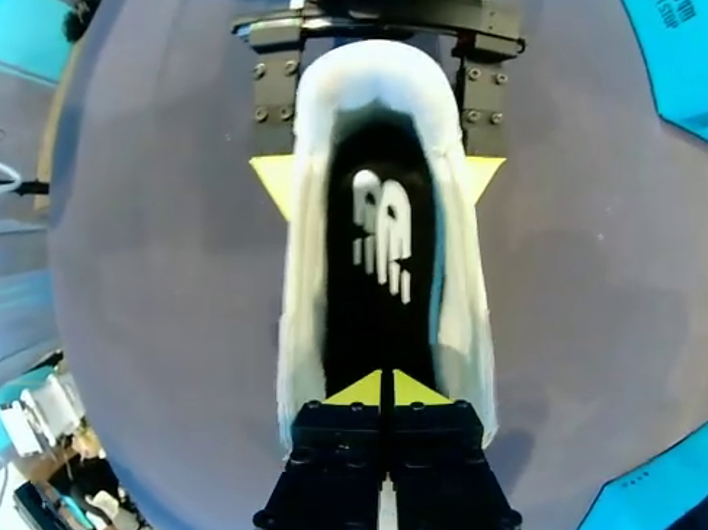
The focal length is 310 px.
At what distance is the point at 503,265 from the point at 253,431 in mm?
228

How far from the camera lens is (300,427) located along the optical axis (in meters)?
0.077

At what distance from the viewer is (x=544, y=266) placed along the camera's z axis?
0.178 metres

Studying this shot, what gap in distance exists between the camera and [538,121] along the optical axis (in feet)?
0.544

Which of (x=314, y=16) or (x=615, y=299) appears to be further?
(x=615, y=299)

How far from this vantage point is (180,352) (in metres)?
0.211

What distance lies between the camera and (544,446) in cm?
19.5

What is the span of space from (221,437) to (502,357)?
0.238 meters

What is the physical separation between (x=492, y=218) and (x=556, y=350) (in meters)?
0.112

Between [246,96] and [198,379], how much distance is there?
216 mm

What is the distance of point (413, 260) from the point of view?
0.132 metres

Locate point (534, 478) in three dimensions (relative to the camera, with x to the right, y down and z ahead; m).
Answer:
(0.163, 0.207, 0.200)

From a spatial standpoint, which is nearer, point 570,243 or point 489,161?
point 489,161

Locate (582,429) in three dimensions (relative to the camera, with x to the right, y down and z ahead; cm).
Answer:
(20.1, 15.3, 19.0)

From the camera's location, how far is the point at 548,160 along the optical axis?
169 millimetres

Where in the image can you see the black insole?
[381,231]

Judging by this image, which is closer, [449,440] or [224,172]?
[449,440]

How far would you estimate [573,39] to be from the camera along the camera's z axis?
15.0cm
